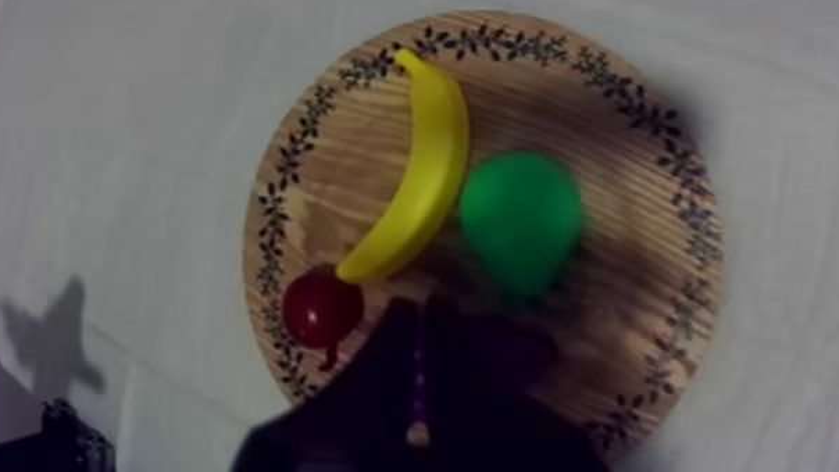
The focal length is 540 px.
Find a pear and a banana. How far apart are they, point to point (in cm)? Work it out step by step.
Pear: pixel (521, 217), depth ~ 26.2 cm
Banana: pixel (424, 178), depth ~ 30.2 cm
Gap across the image ~ 5.3 cm
Depth gap = 30.2 - 26.2 = 4.0 cm
Total distance = sqrt(gap across the image**2 + depth gap**2) = sqrt(5.3**2 + 4.0**2) = 6.6 cm
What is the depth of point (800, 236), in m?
0.28
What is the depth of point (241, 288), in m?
0.37
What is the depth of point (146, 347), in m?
0.40
